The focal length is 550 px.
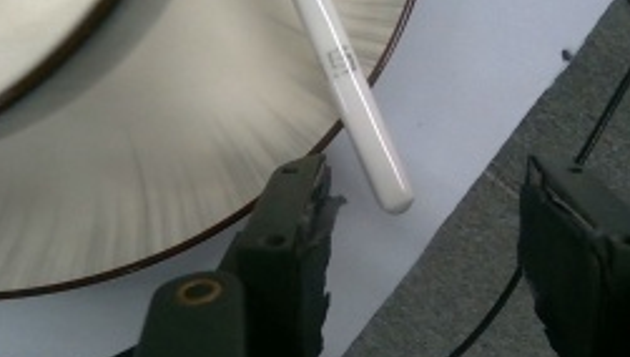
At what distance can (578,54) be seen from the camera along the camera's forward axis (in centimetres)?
80.6

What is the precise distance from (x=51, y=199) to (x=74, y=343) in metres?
0.044

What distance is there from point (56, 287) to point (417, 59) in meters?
0.101

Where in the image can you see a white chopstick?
[322,38]

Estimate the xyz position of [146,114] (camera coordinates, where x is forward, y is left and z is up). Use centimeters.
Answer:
(13.4, 3.9, 1.5)

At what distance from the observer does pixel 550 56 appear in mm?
146

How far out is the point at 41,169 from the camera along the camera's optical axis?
5.21 inches

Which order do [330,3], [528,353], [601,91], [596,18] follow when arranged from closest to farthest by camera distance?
[330,3] < [596,18] < [601,91] < [528,353]

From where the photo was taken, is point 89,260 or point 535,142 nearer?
point 89,260

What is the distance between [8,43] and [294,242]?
9.3 centimetres

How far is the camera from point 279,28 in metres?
0.131

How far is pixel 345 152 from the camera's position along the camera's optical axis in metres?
0.147

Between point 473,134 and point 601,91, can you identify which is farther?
point 601,91

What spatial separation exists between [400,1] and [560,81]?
79.7 cm

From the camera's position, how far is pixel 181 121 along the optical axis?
0.133m

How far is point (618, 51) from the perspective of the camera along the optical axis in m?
0.807

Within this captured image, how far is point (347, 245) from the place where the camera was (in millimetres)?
150

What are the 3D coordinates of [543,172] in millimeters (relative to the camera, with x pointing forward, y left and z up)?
(91, -40, 1)
